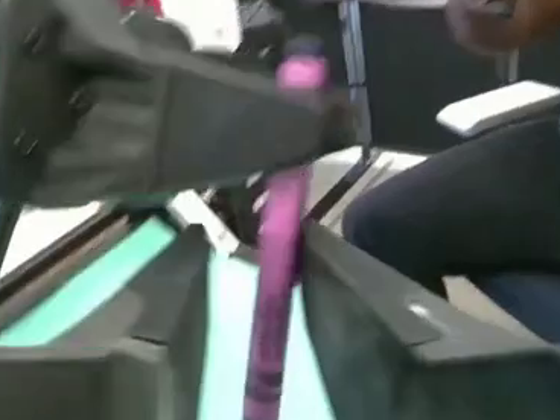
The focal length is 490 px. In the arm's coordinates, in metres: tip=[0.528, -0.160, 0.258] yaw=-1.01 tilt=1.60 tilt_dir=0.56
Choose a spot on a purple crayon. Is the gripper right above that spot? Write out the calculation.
Purple crayon: pixel (271, 235)
Where the gripper would land: (252, 250)
Gap right in the image ≈ 0.005 m
Gap up in the image ≈ -0.002 m
Image right, in the arm's axes = (cos(yaw), sin(yaw)) = (cos(-1.01), sin(-1.01)) = (0.532, -0.847)
Image up, in the arm's axes = (-sin(yaw), cos(yaw)) = (0.847, 0.532)
Move = gap right × image right + gap up × image up = 0.005 × (0.532, -0.847) + (-0.002) × (0.847, 0.532) = (0.001, -0.005) m
Target = tip + move = (0.528, -0.160) + (0.001, -0.005) = (0.529, -0.165) m
Length of the move = √(0.001² + (-0.005)²) = 0.005 m
Lined up (within 0.02 m)? 0.005 < 0.02, so yes
